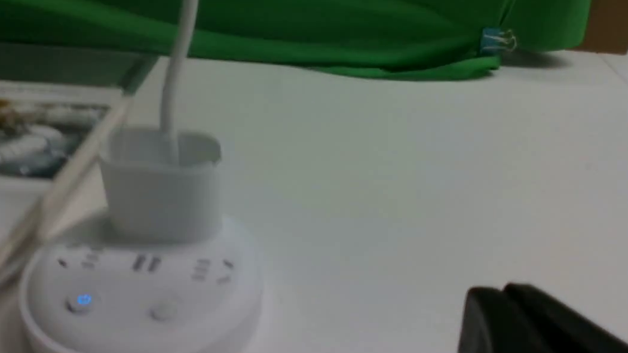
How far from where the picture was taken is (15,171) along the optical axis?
0.360m

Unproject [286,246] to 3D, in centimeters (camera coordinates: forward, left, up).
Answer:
(37.4, 1.9, -4.9)

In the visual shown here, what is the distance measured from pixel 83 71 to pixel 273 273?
0.940 feet

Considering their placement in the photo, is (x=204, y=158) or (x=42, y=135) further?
(x=42, y=135)

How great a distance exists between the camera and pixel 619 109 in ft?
2.007

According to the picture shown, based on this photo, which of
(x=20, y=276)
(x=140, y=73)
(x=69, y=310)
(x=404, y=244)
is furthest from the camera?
(x=140, y=73)

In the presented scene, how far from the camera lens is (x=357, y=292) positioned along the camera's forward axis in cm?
34.7

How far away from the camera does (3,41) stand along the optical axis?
537mm

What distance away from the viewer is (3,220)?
1.059ft

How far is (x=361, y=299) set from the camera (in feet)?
1.122

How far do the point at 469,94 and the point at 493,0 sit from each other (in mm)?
107

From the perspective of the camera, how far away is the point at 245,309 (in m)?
0.292

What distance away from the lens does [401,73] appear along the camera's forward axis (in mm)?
626

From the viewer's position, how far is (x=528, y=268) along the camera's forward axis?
0.384 m

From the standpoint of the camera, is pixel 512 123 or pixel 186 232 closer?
pixel 186 232

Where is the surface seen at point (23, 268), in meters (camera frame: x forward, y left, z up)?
(0.328, 0.179, -0.057)

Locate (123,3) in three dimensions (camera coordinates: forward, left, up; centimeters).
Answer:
(53.3, 18.9, 17.1)

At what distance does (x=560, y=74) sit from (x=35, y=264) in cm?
61.3

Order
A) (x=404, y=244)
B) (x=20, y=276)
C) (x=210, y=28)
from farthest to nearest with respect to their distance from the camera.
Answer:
1. (x=210, y=28)
2. (x=404, y=244)
3. (x=20, y=276)

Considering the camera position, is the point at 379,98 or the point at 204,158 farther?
the point at 379,98

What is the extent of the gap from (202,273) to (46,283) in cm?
8.3

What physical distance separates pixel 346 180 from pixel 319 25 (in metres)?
0.235

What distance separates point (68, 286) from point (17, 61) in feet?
1.035
